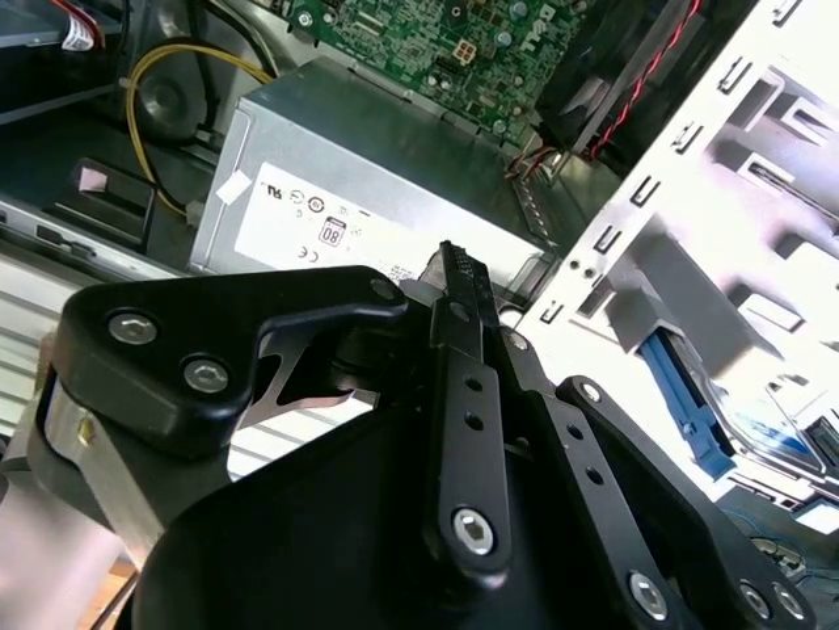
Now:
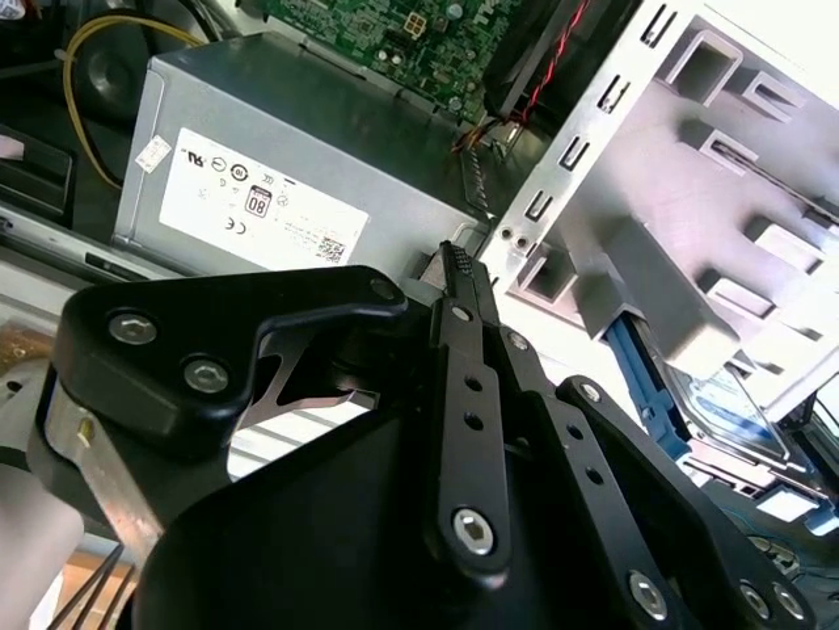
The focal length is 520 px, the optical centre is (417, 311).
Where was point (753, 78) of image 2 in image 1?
[792, 103]
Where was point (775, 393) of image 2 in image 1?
[803, 404]
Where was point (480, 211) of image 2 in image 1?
[542, 240]
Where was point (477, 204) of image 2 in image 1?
[539, 232]
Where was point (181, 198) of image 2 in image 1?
[258, 229]
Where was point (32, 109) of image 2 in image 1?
[91, 133]
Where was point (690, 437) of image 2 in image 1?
[734, 453]
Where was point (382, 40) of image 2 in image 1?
[430, 65]
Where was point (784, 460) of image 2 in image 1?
[822, 473]
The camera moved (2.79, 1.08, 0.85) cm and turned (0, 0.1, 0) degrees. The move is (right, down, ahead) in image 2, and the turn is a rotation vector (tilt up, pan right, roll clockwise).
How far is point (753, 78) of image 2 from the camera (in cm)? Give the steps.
In image 1: (792, 103)
Lens distortion: small
With the camera's turn undone = (792, 103) rotated by (0, -0.1, 0) degrees = (791, 103)
Parallax in x = 791 - 753 = 38 px
Pixels from centre = 791 - 417 = 374 px
Depth = (focal length × move right - pixels from centre × move ahead) / parallax = (520 × 2.79 - 374 × 0.85) / 38 = (1450.8 - 317.9) / 38 = 1132.9 / 38 = 29.8 cm
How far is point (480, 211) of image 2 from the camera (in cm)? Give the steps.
In image 1: (542, 240)
Lens distortion: small
With the camera's turn undone = (542, 240) rotated by (0, -0.1, 0) degrees = (541, 240)
Parallax in x = 541 - 480 = 61 px
Pixels from centre = 541 - 417 = 124 px
Depth = (focal length × move right - pixels from centre × move ahead) / parallax = (520 × 2.79 - 124 × 0.85) / 61 = (1450.8 - 105.4) / 61 = 1345.4 / 61 = 22.1 cm
